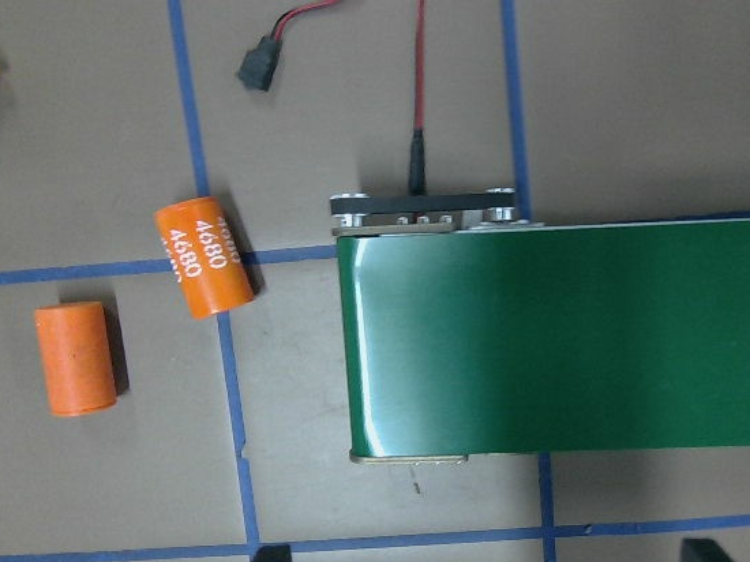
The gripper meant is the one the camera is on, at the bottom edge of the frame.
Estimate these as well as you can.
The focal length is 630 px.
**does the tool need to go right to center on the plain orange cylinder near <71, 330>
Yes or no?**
no

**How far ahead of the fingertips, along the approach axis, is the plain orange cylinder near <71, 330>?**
approximately 30 centimetres

